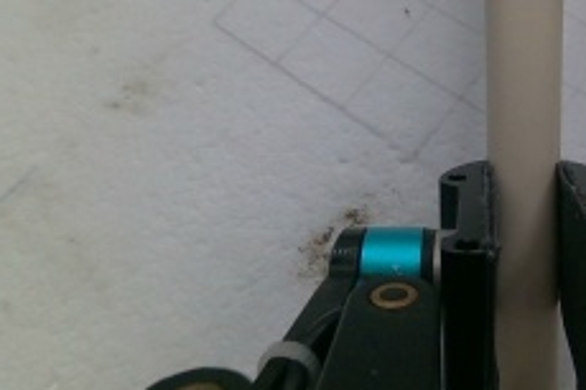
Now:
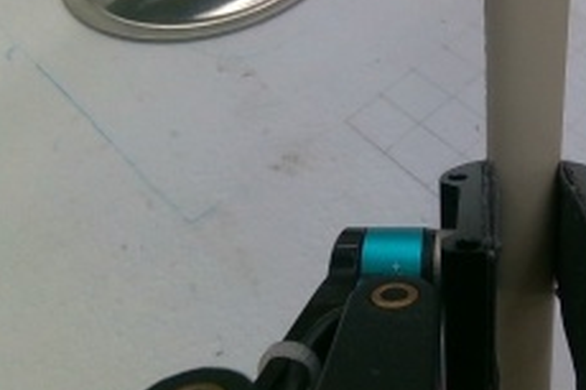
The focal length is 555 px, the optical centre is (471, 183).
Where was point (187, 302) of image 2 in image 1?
[0, 329]
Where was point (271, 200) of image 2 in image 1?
[113, 156]
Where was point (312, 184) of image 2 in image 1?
[172, 125]
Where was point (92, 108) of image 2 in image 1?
out of view
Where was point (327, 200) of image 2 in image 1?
[197, 146]
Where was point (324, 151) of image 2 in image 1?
[186, 72]
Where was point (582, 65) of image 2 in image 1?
out of view
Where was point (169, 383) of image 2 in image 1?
on the gripper
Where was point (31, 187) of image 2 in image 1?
out of view
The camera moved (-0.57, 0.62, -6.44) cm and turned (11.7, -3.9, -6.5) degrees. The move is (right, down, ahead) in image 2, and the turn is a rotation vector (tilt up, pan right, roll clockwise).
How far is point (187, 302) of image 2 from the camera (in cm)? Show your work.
In image 1: (0, 329)
Lens distortion: too large to triangulate
Depth ≈ 18.7 cm
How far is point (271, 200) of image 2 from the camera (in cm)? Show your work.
In image 1: (113, 156)
Lens distortion: small
Without the rotation = (113, 156) rotated by (-11.7, 3.9, 6.5) degrees = (162, 232)
Disparity in x = 162 - 271 = -109 px
Pixels from centre = 162 - 471 = -309 px
Depth = (focal length * move right - pixels from centre * move ahead) / disparity = (555 * (-0.57) - (-309) * (-6.44)) / (-109) = (-316.35 - 1989.96) / (-109) = -2306.31 / (-109) = 21.2 cm
